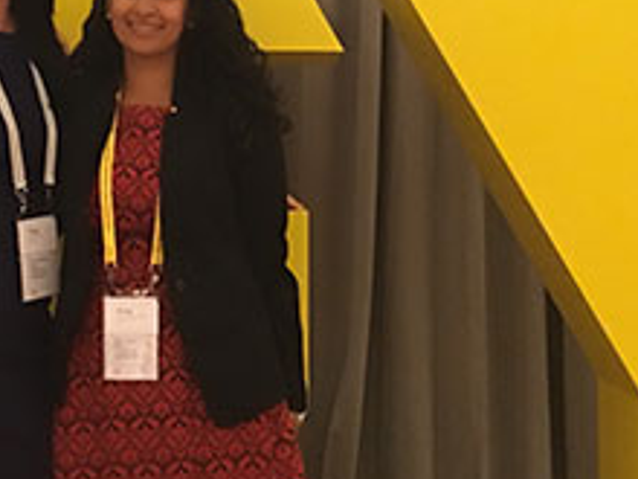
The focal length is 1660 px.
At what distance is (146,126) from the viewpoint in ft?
7.59

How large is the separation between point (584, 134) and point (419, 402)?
43.6 inches

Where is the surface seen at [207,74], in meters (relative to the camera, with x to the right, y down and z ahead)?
(-0.16, -0.23, 2.36)

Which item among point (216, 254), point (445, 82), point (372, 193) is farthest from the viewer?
point (372, 193)

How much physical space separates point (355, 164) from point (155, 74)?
1240 millimetres

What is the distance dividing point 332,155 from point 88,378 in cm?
142

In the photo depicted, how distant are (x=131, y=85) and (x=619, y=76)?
77 cm

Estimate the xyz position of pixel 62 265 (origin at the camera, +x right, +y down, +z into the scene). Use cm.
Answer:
(-35, 4, 230)

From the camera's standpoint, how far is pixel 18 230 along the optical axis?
7.51 ft

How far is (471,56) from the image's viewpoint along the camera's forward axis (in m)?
2.59

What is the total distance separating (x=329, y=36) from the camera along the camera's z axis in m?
2.63

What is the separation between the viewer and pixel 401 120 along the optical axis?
3589 millimetres

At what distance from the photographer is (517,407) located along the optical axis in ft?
11.9

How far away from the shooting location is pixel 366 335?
3.53 metres

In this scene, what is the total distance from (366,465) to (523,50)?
4.32ft

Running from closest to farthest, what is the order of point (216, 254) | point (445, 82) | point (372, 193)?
point (216, 254) → point (445, 82) → point (372, 193)

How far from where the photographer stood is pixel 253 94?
234 cm

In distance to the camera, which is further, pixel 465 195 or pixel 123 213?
pixel 465 195

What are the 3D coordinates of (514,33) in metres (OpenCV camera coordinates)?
(0.31, -0.32, 2.59)

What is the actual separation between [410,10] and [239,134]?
0.53 m

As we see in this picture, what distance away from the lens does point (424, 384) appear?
3.56 metres

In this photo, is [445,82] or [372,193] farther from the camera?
[372,193]
